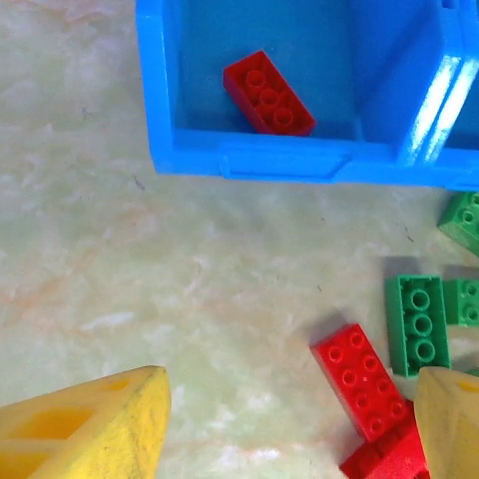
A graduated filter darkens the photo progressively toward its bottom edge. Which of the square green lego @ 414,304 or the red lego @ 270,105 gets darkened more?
The square green lego.

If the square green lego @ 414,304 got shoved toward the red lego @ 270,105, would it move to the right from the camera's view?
No.

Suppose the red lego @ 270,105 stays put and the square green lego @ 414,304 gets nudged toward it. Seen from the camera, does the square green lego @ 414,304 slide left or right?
Left.

